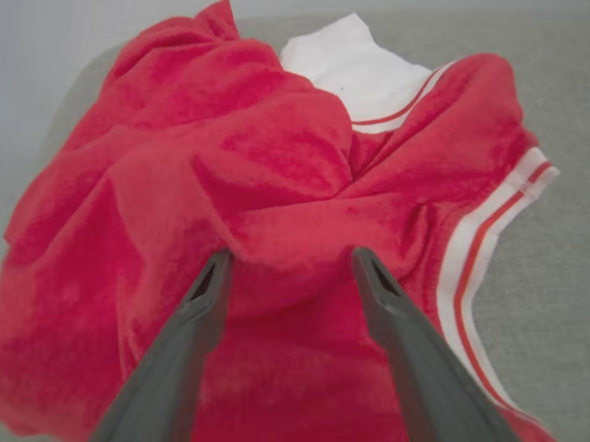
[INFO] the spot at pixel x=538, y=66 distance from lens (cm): 23
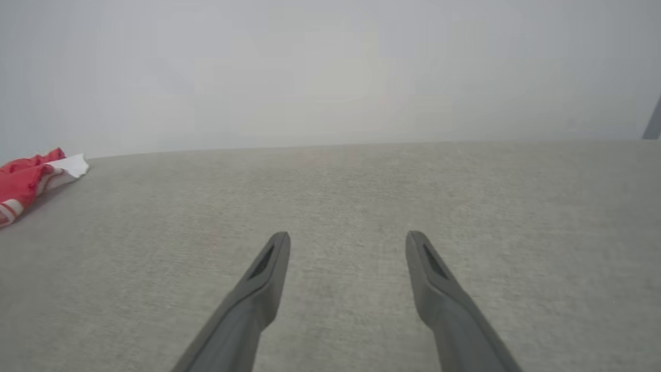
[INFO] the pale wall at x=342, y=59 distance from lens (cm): 40
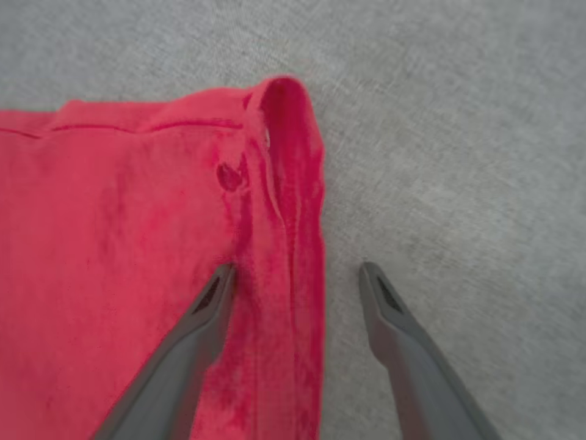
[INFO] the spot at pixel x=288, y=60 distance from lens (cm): 12
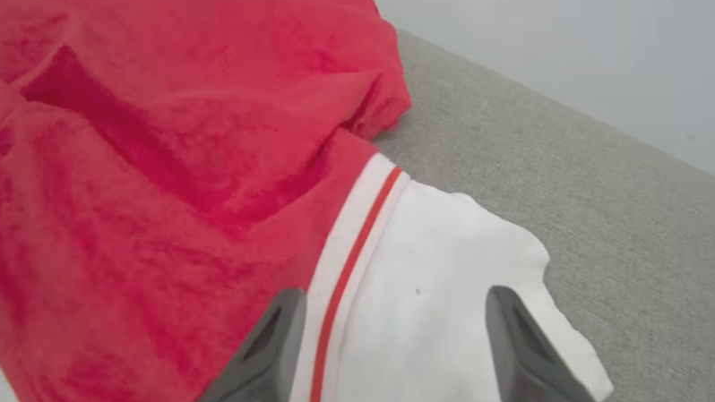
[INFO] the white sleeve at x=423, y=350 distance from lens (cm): 16
